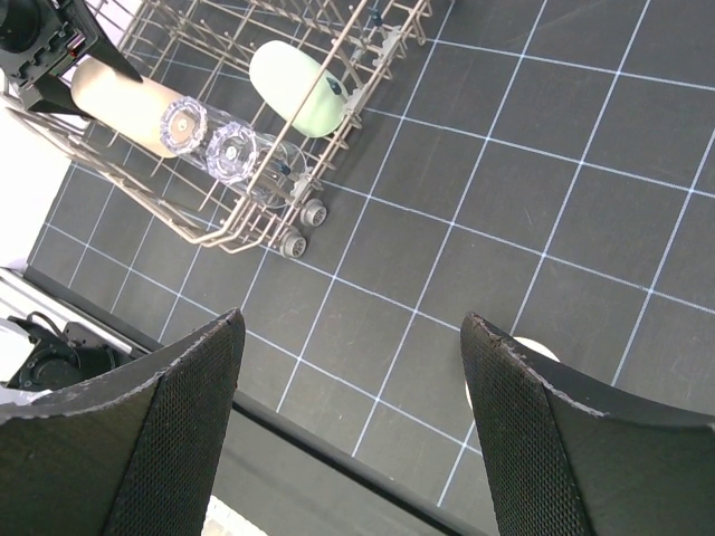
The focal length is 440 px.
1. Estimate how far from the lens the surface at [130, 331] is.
About 63.4 cm.
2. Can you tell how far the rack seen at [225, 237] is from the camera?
About 43.1 cm.
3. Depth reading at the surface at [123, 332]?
About 63.5 cm.
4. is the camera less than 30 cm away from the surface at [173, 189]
Nope.
